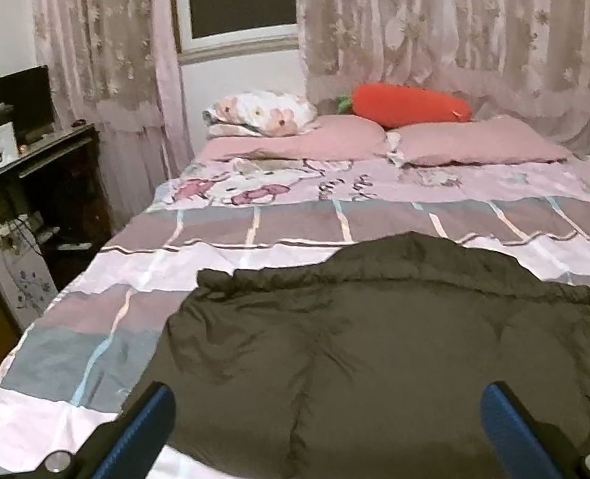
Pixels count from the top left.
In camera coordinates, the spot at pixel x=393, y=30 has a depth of 1.32 meters.
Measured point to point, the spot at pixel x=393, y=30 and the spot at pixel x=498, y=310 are 1.37 meters apart.
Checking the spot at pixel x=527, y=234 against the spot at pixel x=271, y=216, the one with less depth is the spot at pixel x=527, y=234.
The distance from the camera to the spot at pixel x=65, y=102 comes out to 1.64 meters.
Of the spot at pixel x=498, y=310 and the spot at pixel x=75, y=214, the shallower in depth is the spot at pixel x=498, y=310.
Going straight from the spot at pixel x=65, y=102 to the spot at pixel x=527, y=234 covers 2.11 meters.
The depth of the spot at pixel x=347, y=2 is 1.28 meters.
